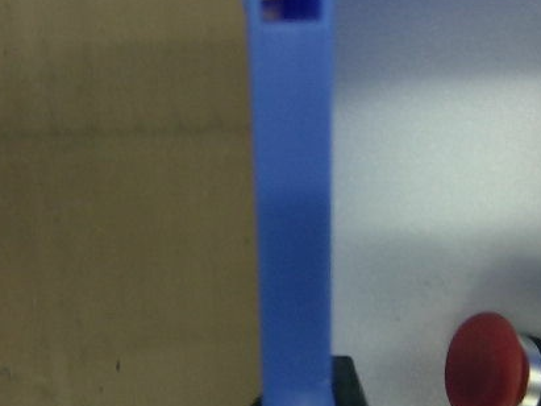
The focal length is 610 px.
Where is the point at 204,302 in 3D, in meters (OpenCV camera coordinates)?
(-0.036, 0.054, 0.334)

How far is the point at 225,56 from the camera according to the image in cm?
29.6

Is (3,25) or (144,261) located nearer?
(3,25)

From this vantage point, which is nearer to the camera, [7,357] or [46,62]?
[46,62]

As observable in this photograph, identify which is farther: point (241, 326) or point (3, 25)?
point (241, 326)

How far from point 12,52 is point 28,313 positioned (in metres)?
0.136

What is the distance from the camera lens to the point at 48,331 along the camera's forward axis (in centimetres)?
33.1

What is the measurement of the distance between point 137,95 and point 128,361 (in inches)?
5.80

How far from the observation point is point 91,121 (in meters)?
0.299

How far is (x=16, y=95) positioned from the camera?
29.2cm

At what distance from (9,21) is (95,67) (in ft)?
0.143

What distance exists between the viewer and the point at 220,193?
1.037 feet

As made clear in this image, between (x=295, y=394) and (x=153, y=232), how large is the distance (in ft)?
0.740

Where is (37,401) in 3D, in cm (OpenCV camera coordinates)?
(-12.9, 11.0, 34.3)

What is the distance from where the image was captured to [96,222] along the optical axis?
12.39 inches

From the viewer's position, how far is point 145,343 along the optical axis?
13.31 inches

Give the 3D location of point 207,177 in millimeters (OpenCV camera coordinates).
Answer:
(-33, -13, 313)

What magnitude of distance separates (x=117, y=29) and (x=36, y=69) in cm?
4.4

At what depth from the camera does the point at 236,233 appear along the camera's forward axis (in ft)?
1.062

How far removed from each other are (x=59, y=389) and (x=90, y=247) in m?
0.086

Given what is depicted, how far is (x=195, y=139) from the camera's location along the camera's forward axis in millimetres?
307
